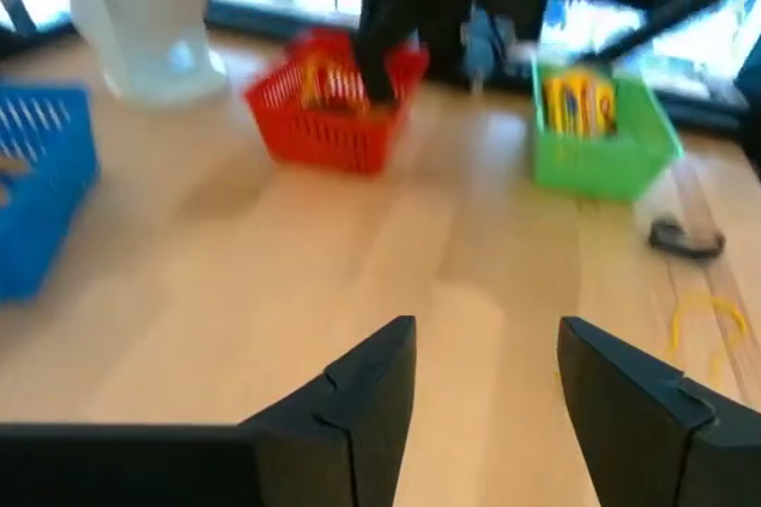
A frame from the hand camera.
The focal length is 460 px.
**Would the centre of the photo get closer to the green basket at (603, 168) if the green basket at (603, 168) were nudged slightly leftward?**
yes

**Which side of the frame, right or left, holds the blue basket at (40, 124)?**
left

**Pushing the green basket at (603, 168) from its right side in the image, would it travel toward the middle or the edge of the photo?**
the middle

